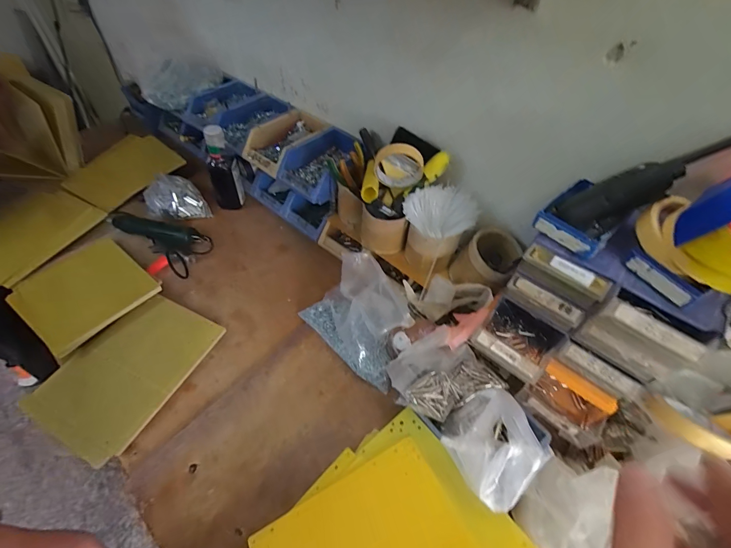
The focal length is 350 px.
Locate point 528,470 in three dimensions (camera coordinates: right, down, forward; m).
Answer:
(0.201, 0.242, 0.434)

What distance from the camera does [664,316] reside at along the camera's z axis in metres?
0.39

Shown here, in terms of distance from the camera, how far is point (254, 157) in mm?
793

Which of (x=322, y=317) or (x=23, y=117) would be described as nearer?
(x=322, y=317)

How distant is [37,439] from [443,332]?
162.9 cm

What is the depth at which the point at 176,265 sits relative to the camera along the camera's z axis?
2.540ft

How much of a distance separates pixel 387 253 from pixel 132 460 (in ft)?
1.81

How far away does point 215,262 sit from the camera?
2.601 ft

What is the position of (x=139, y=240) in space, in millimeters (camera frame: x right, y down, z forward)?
(-528, -78, 825)

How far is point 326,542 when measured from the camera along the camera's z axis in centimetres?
44.7

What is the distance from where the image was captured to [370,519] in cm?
46.2

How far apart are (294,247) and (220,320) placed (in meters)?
0.22

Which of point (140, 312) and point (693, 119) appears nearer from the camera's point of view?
point (693, 119)

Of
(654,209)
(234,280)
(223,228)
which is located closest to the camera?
(654,209)

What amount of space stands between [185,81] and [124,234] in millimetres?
404

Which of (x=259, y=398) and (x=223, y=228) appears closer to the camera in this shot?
(x=259, y=398)

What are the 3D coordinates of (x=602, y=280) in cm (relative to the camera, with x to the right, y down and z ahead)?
(27.7, 0.8, 41.2)

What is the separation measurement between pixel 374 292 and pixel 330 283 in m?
0.11

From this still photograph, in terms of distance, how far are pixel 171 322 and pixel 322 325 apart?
11.60 inches

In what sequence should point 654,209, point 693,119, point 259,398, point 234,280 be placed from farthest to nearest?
point 234,280 → point 259,398 → point 693,119 → point 654,209

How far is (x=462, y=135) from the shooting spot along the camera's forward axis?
0.90 m

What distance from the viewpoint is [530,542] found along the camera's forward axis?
0.43m

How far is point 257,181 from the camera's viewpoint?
88.9 cm
